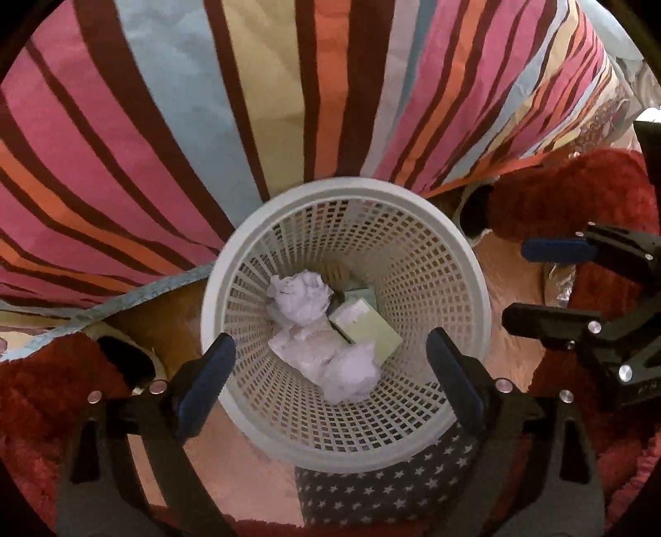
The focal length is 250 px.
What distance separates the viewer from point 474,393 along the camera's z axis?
0.07 meters

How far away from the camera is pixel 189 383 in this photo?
7.0 cm

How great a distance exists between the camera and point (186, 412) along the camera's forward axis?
0.06 m

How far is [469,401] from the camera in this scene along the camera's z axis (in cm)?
6.6

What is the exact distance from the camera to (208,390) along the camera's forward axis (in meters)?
0.08

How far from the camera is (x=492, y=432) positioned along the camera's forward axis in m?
0.05

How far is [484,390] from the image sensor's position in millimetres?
64

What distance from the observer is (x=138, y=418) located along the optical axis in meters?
0.05

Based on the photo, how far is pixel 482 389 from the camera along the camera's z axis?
0.213ft
